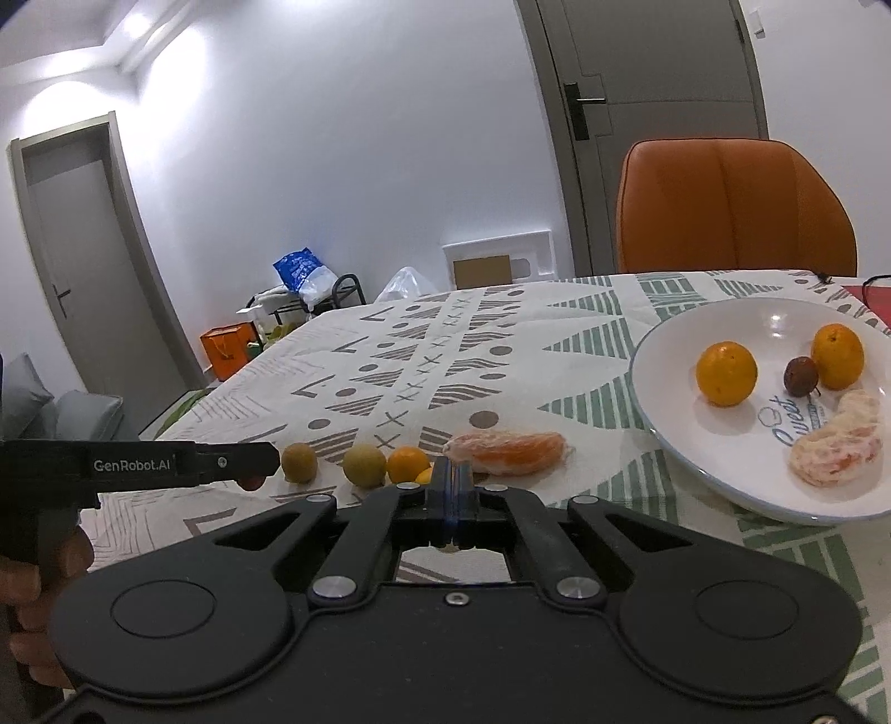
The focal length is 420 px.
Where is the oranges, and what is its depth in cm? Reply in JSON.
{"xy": [726, 371], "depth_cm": 20.1}
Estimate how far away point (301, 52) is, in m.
1.397
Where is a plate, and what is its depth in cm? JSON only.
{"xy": [723, 485], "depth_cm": 13.4}
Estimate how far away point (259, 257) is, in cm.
202.9
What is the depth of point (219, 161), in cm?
178.7
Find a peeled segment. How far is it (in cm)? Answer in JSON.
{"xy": [507, 451], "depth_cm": 21.6}
